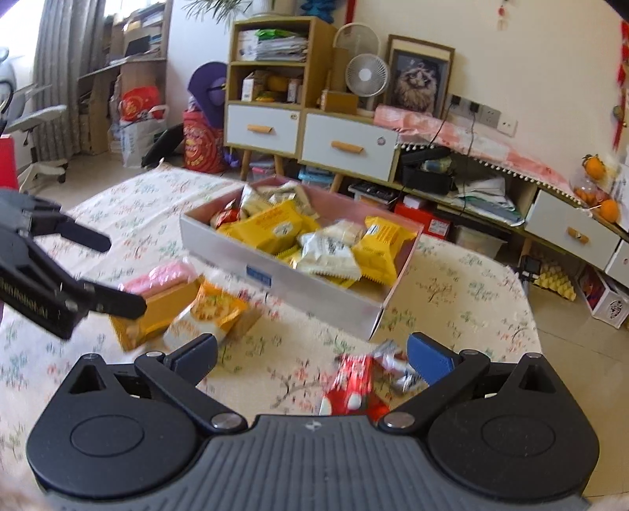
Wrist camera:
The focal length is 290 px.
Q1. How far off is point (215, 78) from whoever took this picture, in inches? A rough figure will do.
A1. 45

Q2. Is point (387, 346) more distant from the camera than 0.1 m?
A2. yep

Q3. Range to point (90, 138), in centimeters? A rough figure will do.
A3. 165

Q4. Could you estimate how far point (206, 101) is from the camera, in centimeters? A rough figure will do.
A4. 117

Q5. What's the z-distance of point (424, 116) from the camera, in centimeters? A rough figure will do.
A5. 94

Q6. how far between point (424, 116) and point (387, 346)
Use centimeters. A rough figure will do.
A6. 101

